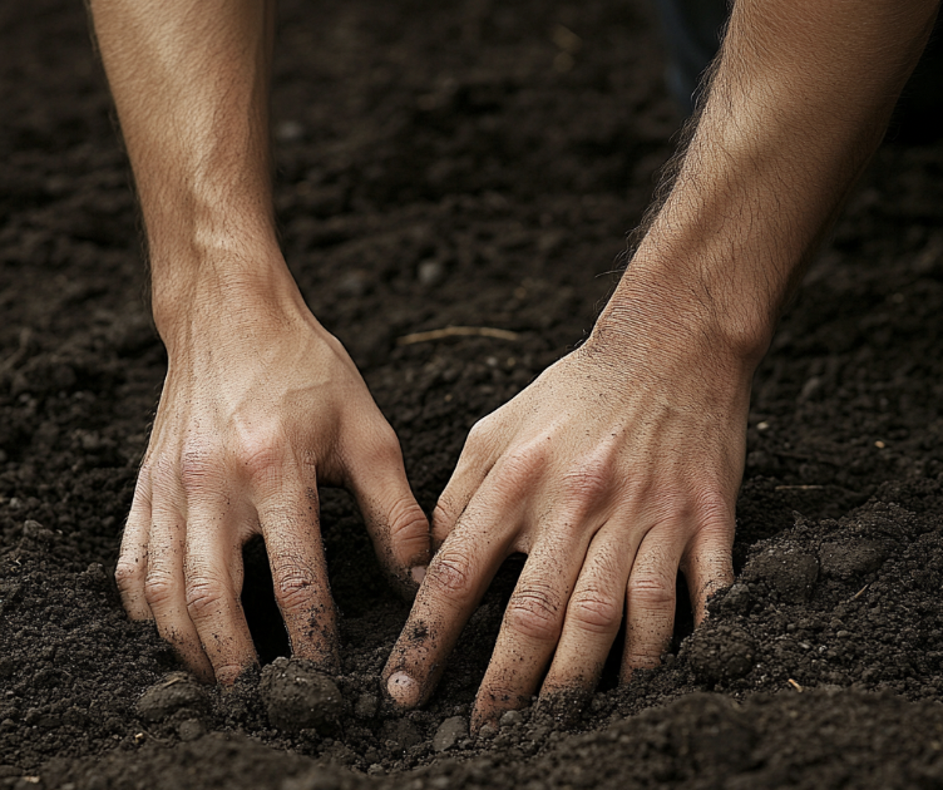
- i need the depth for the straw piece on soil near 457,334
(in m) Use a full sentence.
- Looking through the camera, the straw piece on soil near 457,334 is about 0.612 m away.
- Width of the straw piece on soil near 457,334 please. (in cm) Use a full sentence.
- The straw piece on soil near 457,334 is approximately 0.4 cm in width.
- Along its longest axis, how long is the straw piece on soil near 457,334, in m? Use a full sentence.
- The actual length of the straw piece on soil near 457,334 is close to 0.053 m.
